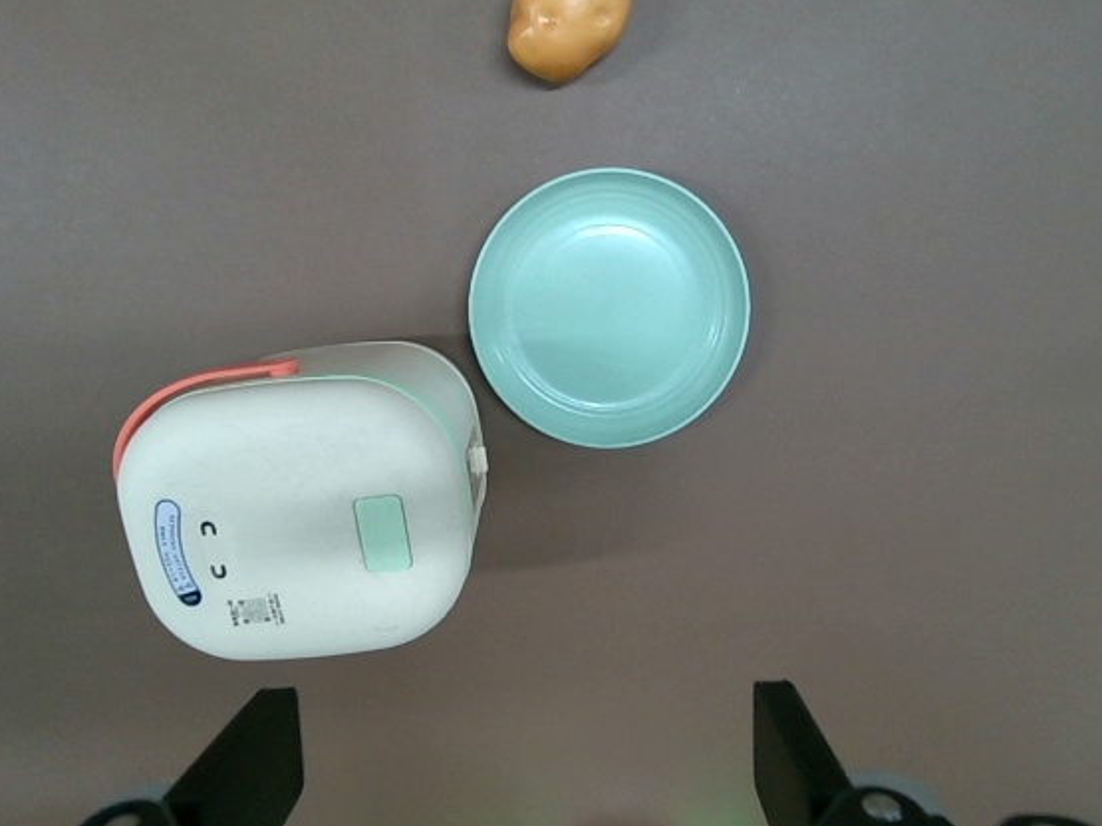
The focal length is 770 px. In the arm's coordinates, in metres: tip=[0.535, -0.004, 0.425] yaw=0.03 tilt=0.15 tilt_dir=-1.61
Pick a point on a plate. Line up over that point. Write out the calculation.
Plate: pixel (612, 304)
Spot straight below the gripper: (577, 326)
Gap right in the picture ≈ 0.026 m
Gap up in the picture ≈ 0.016 m
Picture right, in the arm's axes = (cos(yaw), sin(yaw)) = (cos(0.03), sin(0.03)) = (1.000, 0.030)
Picture up, in the arm's axes = (-sin(yaw), cos(yaw)) = (-0.030, 1.000)
Move = gap right × picture right + gap up × picture up = 0.026 × (1.000, 0.030) + 0.016 × (-0.030, 1.000) = (0.026, 0.017) m
New position = tip + move = (0.535, -0.004) + (0.026, 0.017) = (0.561, 0.013) m
Distance to move = √(0.026² + 0.017²) = 0.031 m
Lined up before the move (within 0.02 m)? 0.031 ≥ 0.02, so no
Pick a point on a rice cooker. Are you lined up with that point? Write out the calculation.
Rice cooker: pixel (296, 513)
Spot straight below the gripper: (577, 326)
Gap right in the picture ≈ -0.149 m
Gap up in the picture ≈ -0.068 m
Picture right, in the arm's axes = (cos(yaw), sin(yaw)) = (cos(0.03), sin(0.03)) = (1.000, 0.030)
Picture up, in the arm's axes = (-sin(yaw), cos(yaw)) = (-0.030, 1.000)
Move = gap right × picture right + gap up × picture up = -0.149 × (1.000, 0.030) + (-0.068) × (-0.030, 1.000) = (-0.147, -0.072) m
New position = tip + move = (0.535, -0.004) + (-0.147, -0.072) = (0.388, -0.076) m
Distance to move = √((-0.147)² + (-0.072)²) = 0.164 m
Lined up (within 0.02 m)? 0.164 ≥ 0.02, so no
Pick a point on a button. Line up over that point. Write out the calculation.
Button: pixel (384, 533)
Spot straight below the gripper: (577, 326)
Gap right in the picture ≈ -0.103 m
Gap up in the picture ≈ -0.081 m
Picture right, in the arm's axes = (cos(yaw), sin(yaw)) = (cos(0.03), sin(0.03)) = (1.000, 0.030)
Picture up, in the arm's axes = (-sin(yaw), cos(yaw)) = (-0.030, 1.000)
Move = gap right × picture right + gap up × picture up = -0.103 × (1.000, 0.030) + (-0.081) × (-0.030, 1.000) = (-0.101, -0.084) m
New position = tip + move = (0.535, -0.004) + (-0.101, -0.084) = (0.434, -0.088) m
Distance to move = √((-0.101)² + (-0.084)²) = 0.131 m
Lined up before the move (within 0.02 m)? 0.131 ≥ 0.02, so no
